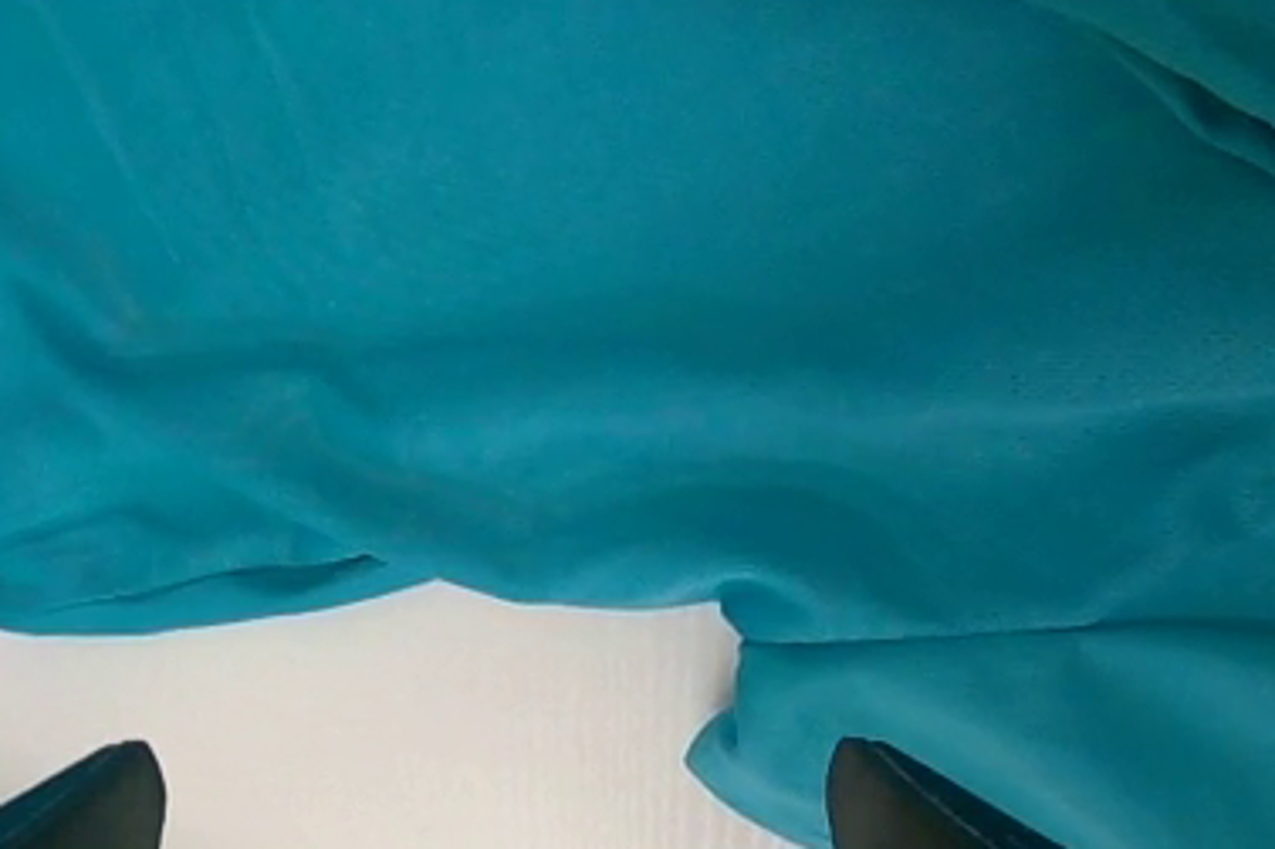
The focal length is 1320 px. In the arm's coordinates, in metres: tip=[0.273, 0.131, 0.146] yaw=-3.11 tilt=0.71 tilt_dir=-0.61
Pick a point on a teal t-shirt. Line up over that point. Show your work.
Teal t-shirt: pixel (532, 228)
Where the gripper would land: (874, 459)
Gap right in the image ≈ -0.078 m
Gap up in the image ≈ 0.030 m
Image right, in the arm's axes = (cos(yaw), sin(yaw)) = (cos(-3.11), sin(-3.11)) = (-1.000, -0.032)
Image up, in the arm's axes = (-sin(yaw), cos(yaw)) = (0.032, -1.000)
Move = gap right × image right + gap up × image up = -0.078 × (-1.000, -0.032) + 0.030 × (0.032, -1.000) = (0.079, -0.028) m
Goal = tip + move = (0.273, 0.131) + (0.079, -0.028) = (0.352, 0.103) m
Length of the move = √(0.079² + (-0.028)²) = 0.084 m
Lined up to begin with (within 0.02 m)? 0.084 ≥ 0.02, so no
